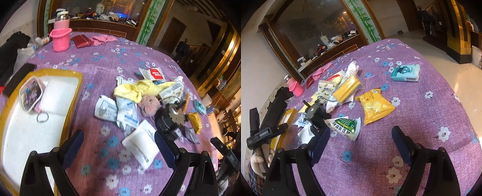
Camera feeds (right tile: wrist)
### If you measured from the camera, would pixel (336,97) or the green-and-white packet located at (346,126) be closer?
green-and-white packet located at (346,126)

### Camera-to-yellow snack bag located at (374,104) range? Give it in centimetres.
18.1

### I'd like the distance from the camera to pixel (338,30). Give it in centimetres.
103.0

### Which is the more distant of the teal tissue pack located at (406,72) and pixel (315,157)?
teal tissue pack located at (406,72)

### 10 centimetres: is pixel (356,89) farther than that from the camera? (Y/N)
Y.

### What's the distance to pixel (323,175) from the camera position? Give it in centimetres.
13.6

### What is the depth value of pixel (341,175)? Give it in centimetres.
12.7

